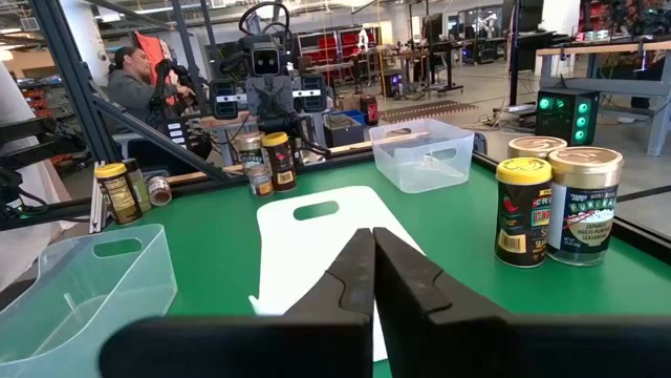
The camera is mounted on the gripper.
Question: tool tip to the grey-lidded jar seen at <582, 205>, distance please
Measure in metres. Reply in plain English.
Answer: Approximately 0.310m.

Question: tool tip to the yellow-lidded jar seen at <523, 210>, distance please
Measure in metres. Reply in plain English.
Answer: Approximately 0.291m.

